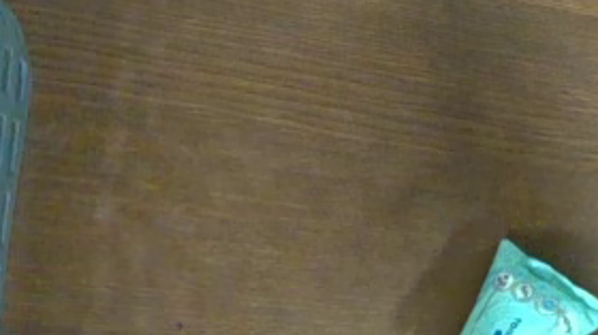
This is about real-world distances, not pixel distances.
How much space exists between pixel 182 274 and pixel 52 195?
87mm

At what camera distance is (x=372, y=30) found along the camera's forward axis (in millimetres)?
442

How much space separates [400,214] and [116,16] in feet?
0.68

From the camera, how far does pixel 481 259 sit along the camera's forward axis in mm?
428

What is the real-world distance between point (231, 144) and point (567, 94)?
21.7 cm

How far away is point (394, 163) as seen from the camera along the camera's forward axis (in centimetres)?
43.5

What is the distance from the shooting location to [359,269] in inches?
16.89

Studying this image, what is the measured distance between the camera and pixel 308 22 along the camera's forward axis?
44.4cm

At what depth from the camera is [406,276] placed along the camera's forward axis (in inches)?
16.85

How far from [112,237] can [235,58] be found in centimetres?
12.9

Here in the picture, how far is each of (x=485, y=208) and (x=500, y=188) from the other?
0.052ft

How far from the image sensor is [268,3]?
1.461ft

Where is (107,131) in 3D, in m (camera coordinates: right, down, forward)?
(-0.109, -0.021, 0.441)

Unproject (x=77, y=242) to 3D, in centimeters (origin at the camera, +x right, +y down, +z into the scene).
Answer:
(-12.5, 4.4, 43.5)

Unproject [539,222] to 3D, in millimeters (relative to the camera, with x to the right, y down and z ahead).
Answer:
(155, 36, 429)

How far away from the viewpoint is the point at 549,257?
42.7 centimetres

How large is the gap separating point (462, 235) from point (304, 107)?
127mm

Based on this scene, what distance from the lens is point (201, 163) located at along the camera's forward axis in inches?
17.22
